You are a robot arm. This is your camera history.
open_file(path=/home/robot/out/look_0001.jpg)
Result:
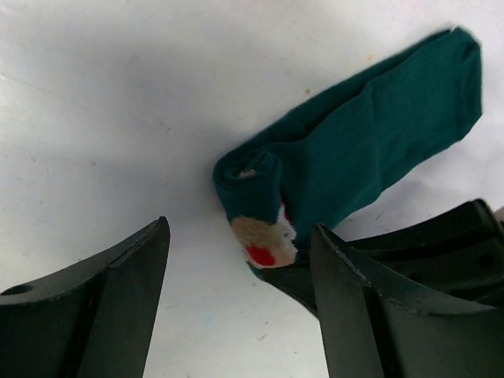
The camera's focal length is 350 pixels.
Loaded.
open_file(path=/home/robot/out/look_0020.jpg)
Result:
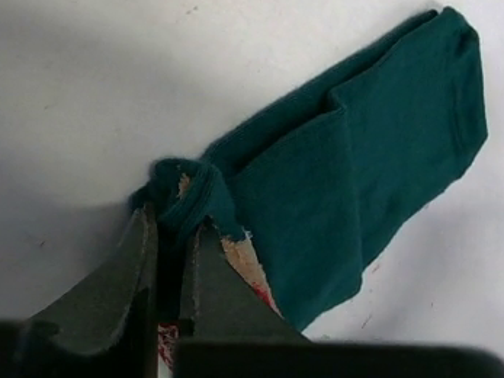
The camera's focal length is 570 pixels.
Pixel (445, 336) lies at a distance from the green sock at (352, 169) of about 7in.
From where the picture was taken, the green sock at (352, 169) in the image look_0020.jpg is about 8in away.
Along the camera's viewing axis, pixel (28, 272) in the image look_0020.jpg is 5in out.
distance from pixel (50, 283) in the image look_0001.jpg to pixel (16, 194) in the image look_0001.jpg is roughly 3in
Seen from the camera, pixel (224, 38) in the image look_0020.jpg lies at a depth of 6in.
